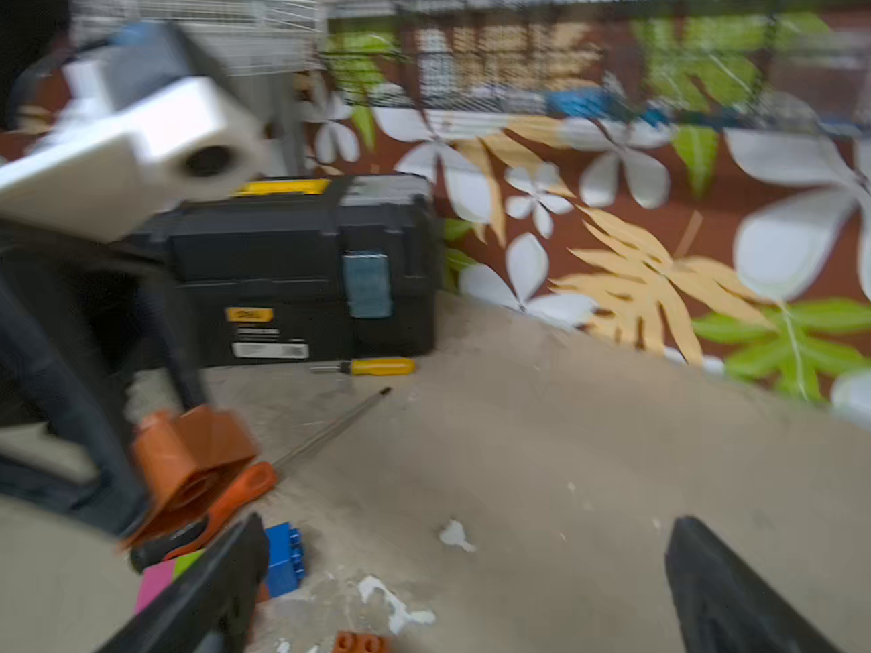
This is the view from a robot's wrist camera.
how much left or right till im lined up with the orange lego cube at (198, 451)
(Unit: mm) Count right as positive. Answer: -81
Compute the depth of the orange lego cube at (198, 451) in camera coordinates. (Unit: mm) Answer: 137
